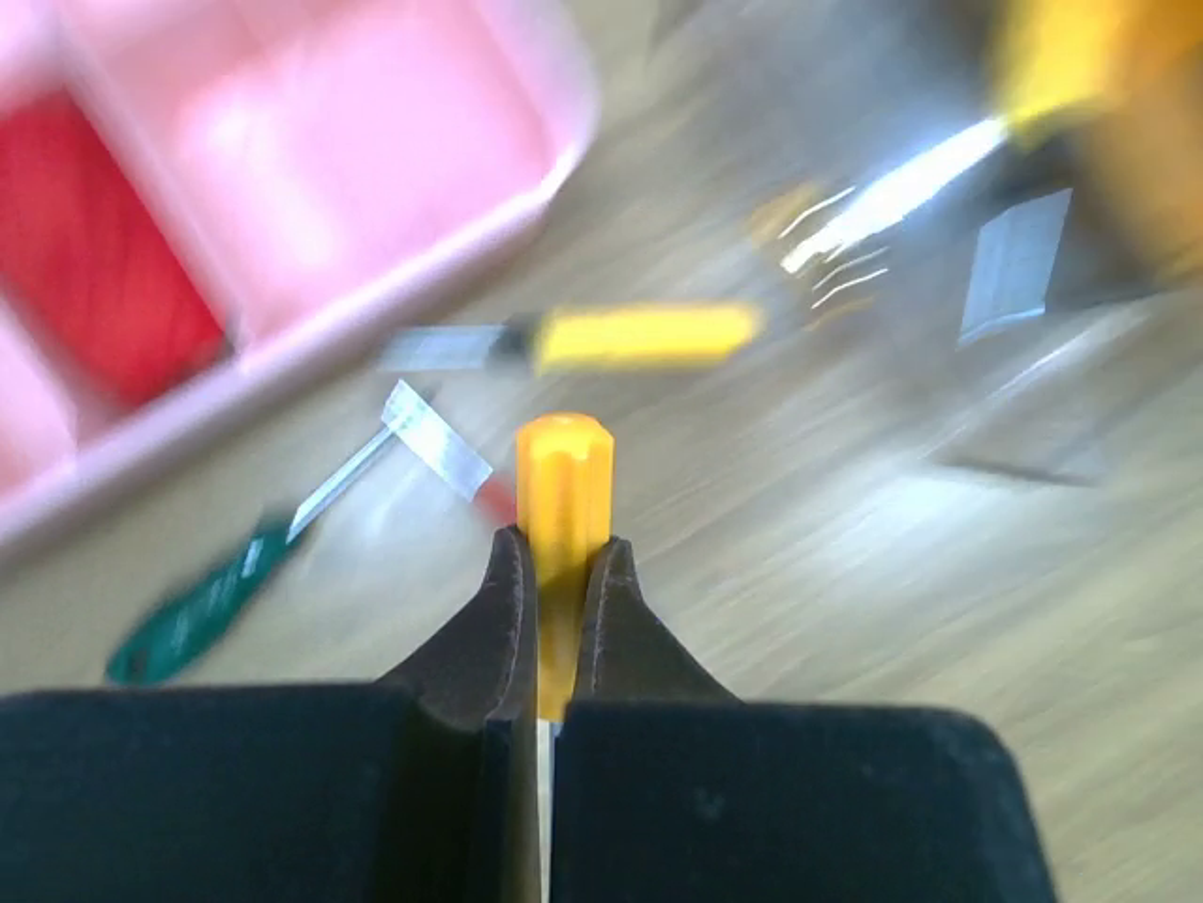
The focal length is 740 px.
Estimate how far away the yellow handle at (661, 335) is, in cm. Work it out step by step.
True size: about 9.2 cm
Edge pixels: (537, 339), (757, 333)
Size in pixels = sqrt((757 - 537)^2 + (339 - 333)^2) = 220 px
Depth = focal length * true size / size in pixels = 740 * 9.2 / 220 = 30.9 cm
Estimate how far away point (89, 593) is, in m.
0.29
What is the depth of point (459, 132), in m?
0.29
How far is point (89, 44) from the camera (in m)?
0.24
